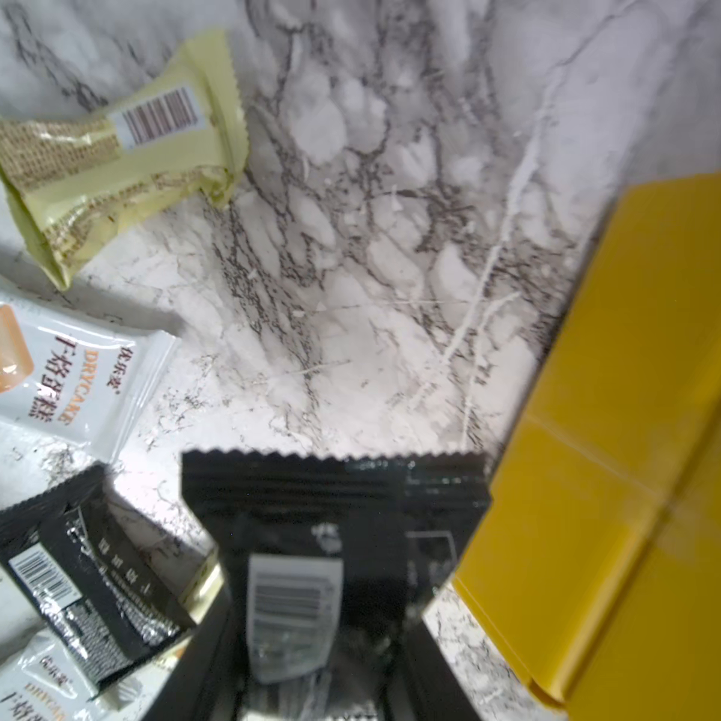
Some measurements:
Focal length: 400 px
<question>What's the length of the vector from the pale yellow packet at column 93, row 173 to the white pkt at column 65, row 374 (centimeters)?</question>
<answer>Around 6.4 centimeters.</answer>
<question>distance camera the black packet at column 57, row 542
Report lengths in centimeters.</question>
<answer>Around 15.4 centimeters.</answer>
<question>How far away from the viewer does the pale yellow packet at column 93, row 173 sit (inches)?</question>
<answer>Around 4.7 inches.</answer>
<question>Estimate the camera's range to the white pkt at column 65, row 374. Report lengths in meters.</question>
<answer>Around 0.141 meters.</answer>
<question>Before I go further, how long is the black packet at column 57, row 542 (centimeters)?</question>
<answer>Around 7.6 centimeters.</answer>
